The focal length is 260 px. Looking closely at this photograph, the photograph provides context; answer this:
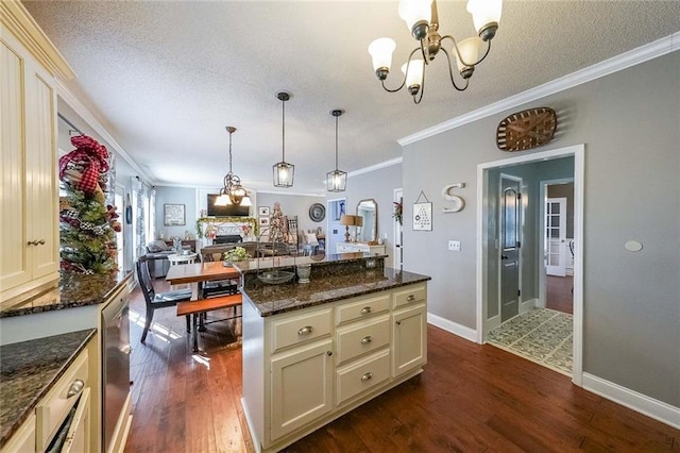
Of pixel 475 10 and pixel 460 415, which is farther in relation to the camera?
pixel 460 415

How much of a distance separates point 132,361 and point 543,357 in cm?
422

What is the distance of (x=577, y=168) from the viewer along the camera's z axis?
2254 millimetres

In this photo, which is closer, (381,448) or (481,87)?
(381,448)

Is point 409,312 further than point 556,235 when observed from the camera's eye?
No

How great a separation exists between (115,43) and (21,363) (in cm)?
201

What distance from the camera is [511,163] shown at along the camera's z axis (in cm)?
270

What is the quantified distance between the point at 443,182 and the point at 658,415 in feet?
8.59

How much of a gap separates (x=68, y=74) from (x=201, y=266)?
2608 millimetres

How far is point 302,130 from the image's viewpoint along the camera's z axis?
348 centimetres

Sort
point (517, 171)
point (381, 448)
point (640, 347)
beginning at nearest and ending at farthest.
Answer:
point (381, 448) < point (640, 347) < point (517, 171)

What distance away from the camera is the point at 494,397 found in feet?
6.86

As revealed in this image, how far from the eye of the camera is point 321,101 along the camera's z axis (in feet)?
8.71

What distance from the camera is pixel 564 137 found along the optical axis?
232 cm

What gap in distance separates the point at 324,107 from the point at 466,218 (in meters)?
2.10

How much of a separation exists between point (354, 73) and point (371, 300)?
1.84m

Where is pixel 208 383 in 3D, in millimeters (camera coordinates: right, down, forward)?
(-1167, 1394, 2297)

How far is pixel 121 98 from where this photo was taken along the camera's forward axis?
260cm

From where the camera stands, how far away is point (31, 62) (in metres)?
1.30

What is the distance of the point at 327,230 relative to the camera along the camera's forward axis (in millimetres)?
7656

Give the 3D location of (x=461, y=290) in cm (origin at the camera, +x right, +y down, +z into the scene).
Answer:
(149, 79, 317)

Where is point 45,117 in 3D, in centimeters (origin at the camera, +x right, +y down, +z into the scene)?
(-161, -59, 141)

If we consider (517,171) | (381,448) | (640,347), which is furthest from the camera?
(517,171)
